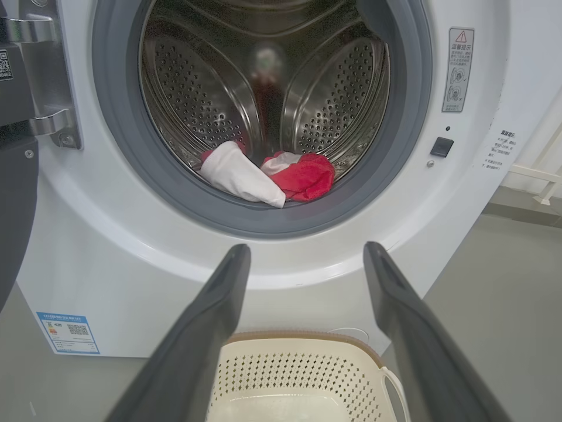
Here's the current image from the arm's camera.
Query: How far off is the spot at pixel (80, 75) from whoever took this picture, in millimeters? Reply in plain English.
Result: The camera sees the spot at pixel (80, 75) at a depth of 261mm.
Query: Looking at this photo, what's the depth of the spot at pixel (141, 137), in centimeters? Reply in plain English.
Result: The z-distance from the camera to the spot at pixel (141, 137) is 30.0cm.
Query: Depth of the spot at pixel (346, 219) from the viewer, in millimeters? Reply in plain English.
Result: From where the picture was taken, the spot at pixel (346, 219) is about 374mm away.
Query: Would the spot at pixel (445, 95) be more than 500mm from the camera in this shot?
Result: No.
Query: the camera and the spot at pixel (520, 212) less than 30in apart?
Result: No.
